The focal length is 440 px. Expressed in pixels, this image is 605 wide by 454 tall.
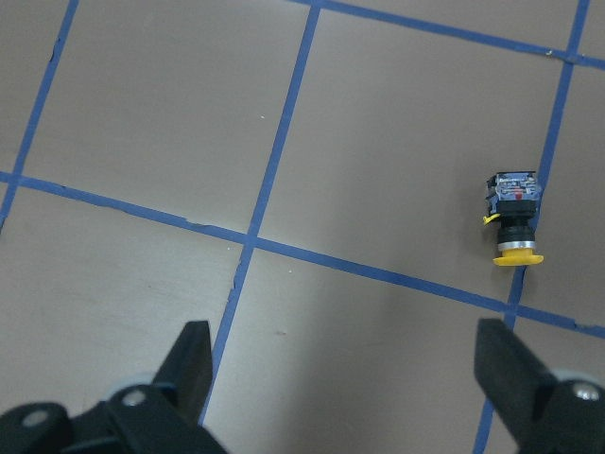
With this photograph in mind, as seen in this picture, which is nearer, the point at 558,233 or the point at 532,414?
the point at 532,414

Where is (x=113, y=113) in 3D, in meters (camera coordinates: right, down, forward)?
(-0.188, -0.108, 0.423)

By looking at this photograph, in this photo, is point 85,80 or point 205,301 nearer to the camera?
point 205,301

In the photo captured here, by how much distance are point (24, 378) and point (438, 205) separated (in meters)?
0.408

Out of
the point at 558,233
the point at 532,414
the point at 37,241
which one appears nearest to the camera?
the point at 532,414

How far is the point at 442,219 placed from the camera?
1.299 ft

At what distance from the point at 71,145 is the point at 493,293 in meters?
0.415

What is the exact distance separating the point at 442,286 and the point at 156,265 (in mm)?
259

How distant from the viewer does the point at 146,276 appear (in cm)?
40.5

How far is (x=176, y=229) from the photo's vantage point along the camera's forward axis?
16.07 inches

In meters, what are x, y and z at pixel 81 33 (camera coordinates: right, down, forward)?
(-0.225, -0.189, 0.433)

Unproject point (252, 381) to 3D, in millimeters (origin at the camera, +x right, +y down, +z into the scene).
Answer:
(-51, 138, 390)

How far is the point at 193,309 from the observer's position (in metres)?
0.399

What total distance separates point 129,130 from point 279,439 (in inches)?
12.37

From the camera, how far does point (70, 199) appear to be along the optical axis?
417 millimetres

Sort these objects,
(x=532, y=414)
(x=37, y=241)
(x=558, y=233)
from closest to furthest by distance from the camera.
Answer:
(x=532, y=414) → (x=558, y=233) → (x=37, y=241)

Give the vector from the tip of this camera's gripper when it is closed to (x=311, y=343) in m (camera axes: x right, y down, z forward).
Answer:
(-0.010, 0.066, 0.231)

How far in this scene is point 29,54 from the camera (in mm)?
434

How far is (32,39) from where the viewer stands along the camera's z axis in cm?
43.5

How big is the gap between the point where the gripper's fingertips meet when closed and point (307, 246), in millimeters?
242

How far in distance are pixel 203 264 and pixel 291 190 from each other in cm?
10.5

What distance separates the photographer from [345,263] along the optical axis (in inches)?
15.59

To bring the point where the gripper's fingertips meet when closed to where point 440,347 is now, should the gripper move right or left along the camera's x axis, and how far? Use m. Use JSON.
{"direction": "right", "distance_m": 0.101}

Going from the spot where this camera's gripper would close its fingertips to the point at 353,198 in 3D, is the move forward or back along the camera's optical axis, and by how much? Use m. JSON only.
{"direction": "forward", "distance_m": 0.243}

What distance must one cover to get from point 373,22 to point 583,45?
0.636 feet

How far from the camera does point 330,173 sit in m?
0.405
